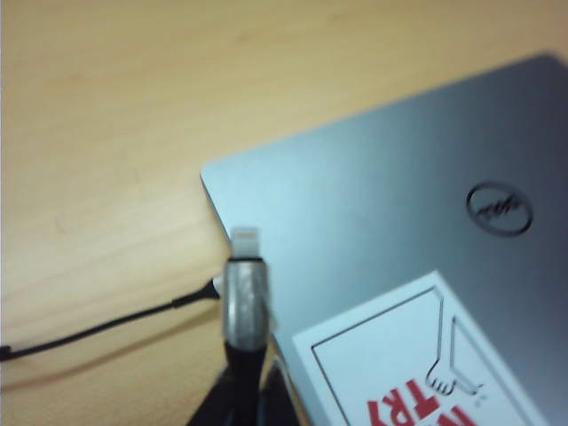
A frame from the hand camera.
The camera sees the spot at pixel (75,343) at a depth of 22 centimeters.
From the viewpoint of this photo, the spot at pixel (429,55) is 39 centimeters away.
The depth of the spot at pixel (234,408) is 8 centimeters.
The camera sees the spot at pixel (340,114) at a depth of 34 centimeters.
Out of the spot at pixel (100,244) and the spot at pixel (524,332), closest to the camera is the spot at pixel (524,332).
